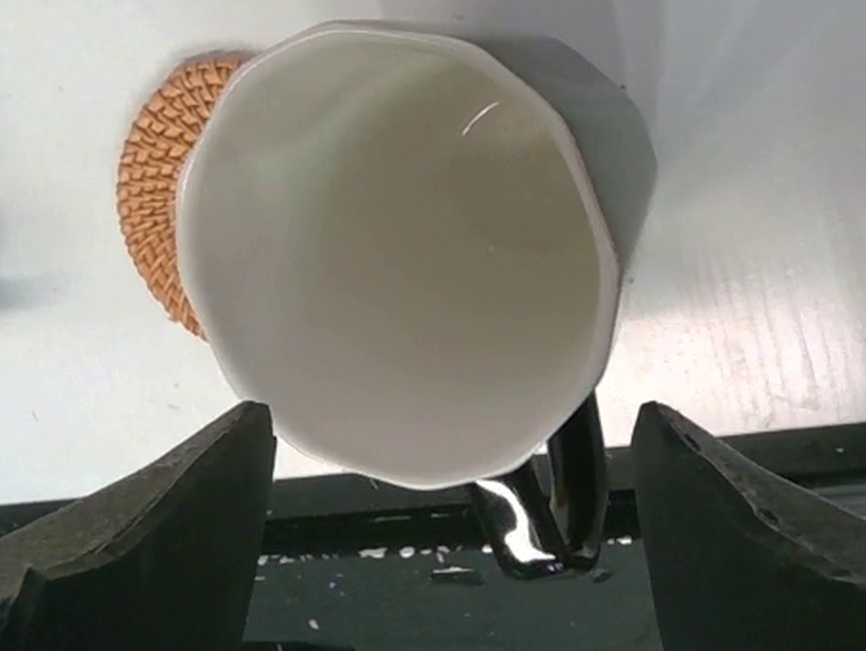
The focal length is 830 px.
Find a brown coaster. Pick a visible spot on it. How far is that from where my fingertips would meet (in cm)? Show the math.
Where the fingertips would meet: at (453, 416), depth ≈ 14.9 cm
Brown coaster: at (166, 126), depth ≈ 27.3 cm
Forward = object depth - fingertip depth = 27.3 - 14.9 = 12.4 cm
Right of the fingertips ≈ -9.7 cm
Down from the fingertips ≈ -8.2 cm
Distance = sqrt(forward^2 + right^2 + down^2) = sqrt(12.4^2 + (-9.7)^2 + (-8.2)^2) = 17.8 cm
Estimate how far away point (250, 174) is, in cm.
15.8
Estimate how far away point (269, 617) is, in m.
0.335
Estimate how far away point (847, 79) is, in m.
0.206
